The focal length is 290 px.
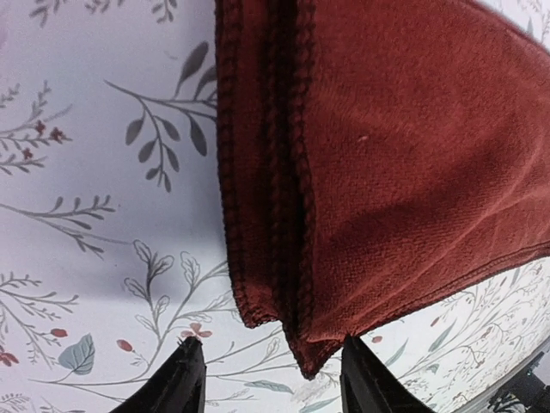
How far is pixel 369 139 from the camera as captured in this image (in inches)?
3.61

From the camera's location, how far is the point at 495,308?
0.19 meters

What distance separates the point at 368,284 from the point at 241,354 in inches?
2.67

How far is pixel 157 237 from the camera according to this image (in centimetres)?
9.4

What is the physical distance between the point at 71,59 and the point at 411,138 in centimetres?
11.7

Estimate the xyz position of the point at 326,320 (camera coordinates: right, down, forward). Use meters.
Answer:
(0.019, 0.043, 0.099)

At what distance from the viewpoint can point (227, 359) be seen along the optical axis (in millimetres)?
123

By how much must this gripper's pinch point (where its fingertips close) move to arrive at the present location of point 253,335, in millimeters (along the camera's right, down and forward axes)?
(-9, 7, 27)

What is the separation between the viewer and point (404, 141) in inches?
3.78

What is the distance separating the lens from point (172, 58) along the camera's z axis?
0.08 metres

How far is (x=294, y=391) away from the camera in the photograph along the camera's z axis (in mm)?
146

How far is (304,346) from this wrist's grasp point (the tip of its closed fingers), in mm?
16

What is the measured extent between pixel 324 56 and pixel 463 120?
0.07 meters

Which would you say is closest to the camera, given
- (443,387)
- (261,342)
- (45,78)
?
(45,78)

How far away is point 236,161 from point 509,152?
130mm

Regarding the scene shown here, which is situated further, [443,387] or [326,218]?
[443,387]

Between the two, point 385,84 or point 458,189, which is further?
point 458,189

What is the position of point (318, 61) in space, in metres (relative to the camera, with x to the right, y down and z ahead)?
(0.014, -0.042, 0.080)

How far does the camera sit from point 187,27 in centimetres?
7.5

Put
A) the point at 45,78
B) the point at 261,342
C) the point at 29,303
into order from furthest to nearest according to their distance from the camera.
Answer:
the point at 261,342
the point at 29,303
the point at 45,78

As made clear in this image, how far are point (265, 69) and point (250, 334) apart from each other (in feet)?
0.35

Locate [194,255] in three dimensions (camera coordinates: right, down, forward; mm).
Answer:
(-28, 19, 101)

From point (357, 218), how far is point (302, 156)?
0.03 m

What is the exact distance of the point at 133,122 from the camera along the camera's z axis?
0.08 m

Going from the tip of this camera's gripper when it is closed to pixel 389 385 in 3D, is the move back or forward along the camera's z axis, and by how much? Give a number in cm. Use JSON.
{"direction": "back", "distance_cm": 3.3}

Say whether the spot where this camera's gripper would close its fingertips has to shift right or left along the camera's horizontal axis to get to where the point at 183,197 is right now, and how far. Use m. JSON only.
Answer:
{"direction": "left", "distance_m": 0.029}
